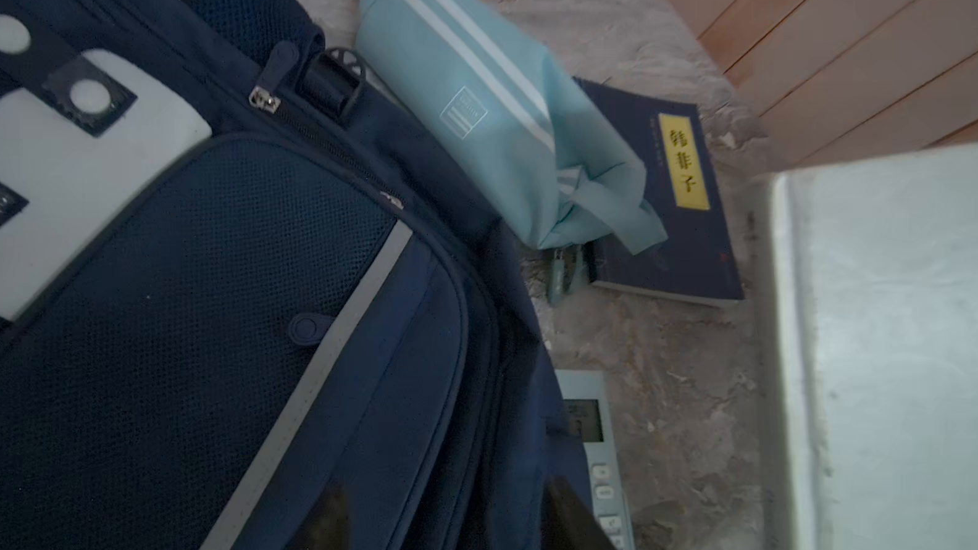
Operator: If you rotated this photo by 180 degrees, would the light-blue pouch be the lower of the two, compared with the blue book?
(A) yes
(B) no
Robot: (A) yes
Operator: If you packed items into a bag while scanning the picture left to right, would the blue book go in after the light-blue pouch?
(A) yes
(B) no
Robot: (A) yes
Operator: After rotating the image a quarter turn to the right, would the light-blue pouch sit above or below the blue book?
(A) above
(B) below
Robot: (A) above
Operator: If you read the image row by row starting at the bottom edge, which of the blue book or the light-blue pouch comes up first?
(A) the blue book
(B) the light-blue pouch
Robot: (A) the blue book
